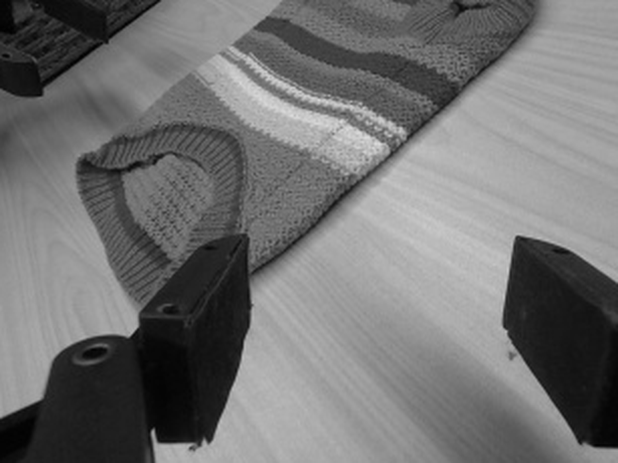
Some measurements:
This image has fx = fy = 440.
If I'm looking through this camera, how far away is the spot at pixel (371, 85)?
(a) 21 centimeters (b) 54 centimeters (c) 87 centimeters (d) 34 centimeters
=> (a) 21 centimeters
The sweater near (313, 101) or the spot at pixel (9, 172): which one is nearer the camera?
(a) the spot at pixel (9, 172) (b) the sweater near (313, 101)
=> (b) the sweater near (313, 101)
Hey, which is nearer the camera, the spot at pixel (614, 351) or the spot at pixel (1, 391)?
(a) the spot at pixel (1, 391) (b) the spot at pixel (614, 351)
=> (b) the spot at pixel (614, 351)
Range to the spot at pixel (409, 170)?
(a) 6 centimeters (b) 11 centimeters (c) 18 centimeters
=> (c) 18 centimeters
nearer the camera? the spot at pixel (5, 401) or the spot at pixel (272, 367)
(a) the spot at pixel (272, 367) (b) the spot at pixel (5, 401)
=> (a) the spot at pixel (272, 367)
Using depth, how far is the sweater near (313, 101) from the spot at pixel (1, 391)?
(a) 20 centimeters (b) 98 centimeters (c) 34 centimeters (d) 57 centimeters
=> (a) 20 centimeters
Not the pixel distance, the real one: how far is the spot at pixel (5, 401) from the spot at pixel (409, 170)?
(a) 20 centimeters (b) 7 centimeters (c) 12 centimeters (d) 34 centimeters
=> (a) 20 centimeters
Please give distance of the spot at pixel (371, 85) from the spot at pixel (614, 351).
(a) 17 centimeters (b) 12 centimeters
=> (a) 17 centimeters
